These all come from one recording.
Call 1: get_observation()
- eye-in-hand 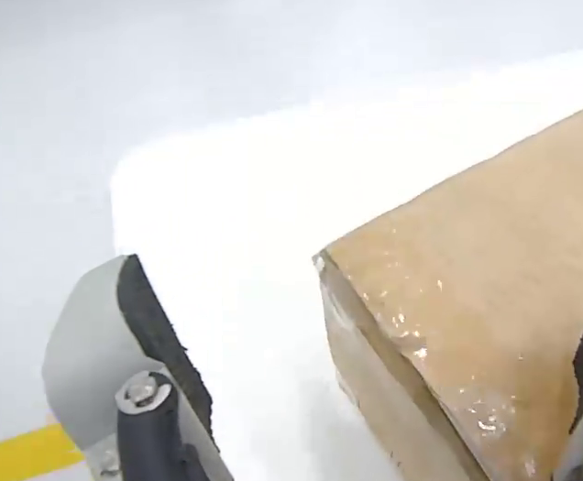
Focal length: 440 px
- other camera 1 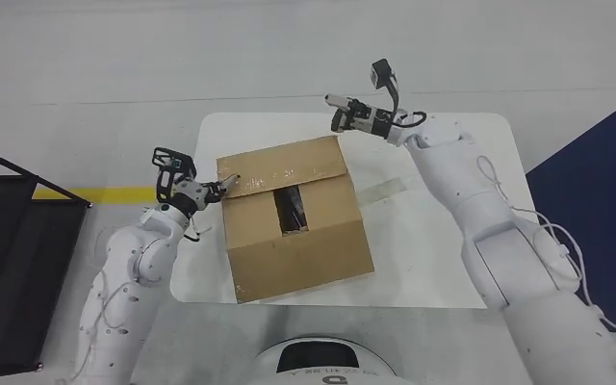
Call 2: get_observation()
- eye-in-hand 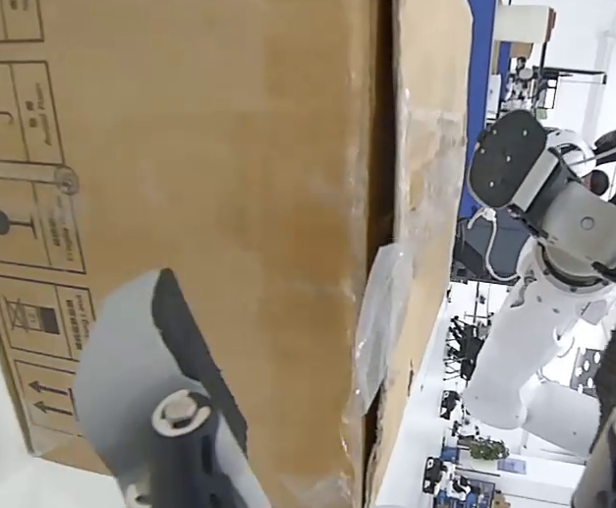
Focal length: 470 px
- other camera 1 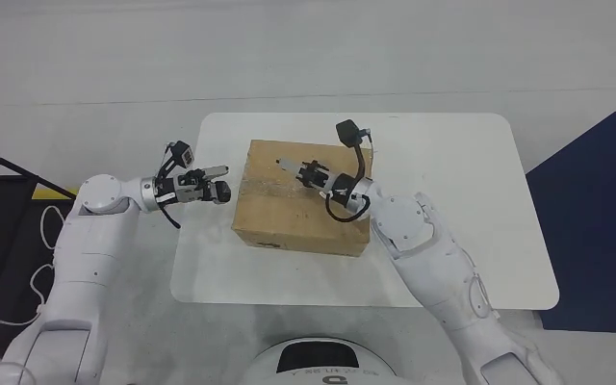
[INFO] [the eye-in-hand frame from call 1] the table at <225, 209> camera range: 0.38 m
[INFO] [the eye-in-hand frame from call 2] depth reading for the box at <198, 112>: 0.15 m
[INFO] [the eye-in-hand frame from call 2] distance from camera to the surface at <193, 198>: 0.16 m
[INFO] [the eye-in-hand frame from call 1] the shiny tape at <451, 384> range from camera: 0.12 m
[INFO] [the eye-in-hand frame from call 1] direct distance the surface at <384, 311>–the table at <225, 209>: 0.27 m
